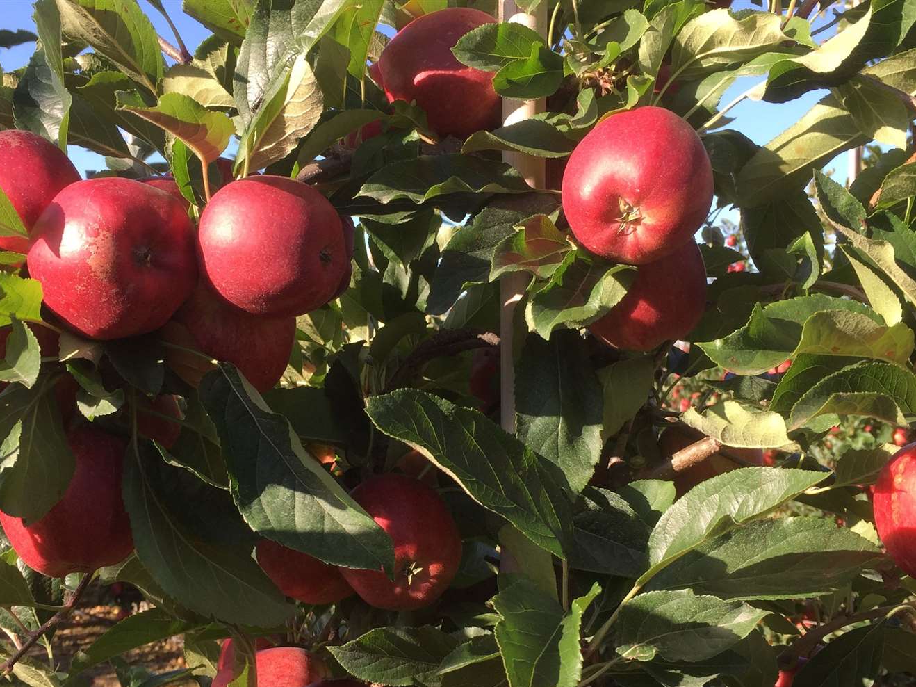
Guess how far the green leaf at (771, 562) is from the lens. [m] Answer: 0.490 metres.
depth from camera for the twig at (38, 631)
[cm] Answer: 66.2 centimetres.
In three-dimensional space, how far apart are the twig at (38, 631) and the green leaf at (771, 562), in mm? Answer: 408 millimetres.
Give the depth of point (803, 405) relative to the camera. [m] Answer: 0.480 metres.
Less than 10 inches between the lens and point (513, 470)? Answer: No.
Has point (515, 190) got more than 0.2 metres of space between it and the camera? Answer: Yes.
